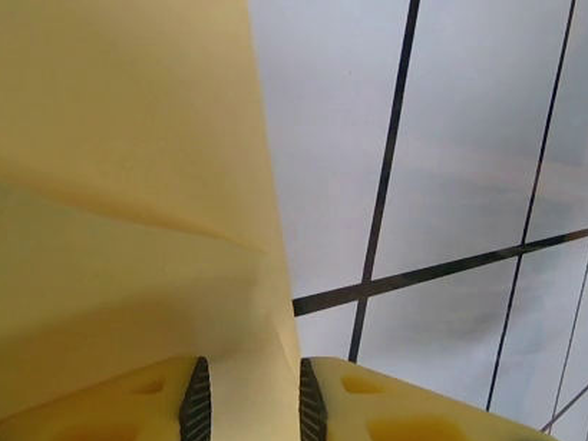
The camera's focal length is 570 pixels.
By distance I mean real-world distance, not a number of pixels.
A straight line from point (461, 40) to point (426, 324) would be 0.076 m long.
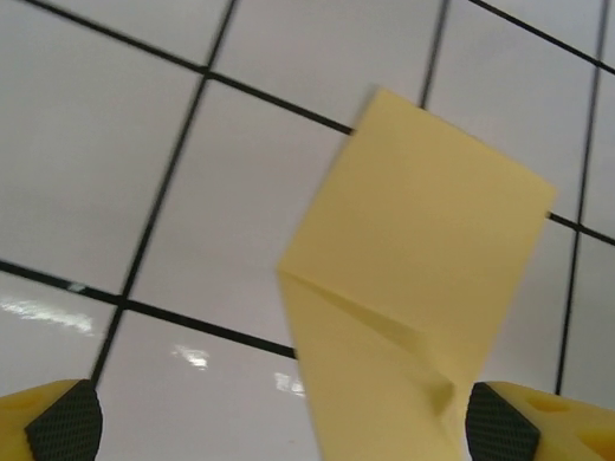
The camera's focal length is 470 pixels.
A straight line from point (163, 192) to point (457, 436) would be 0.161 m long.
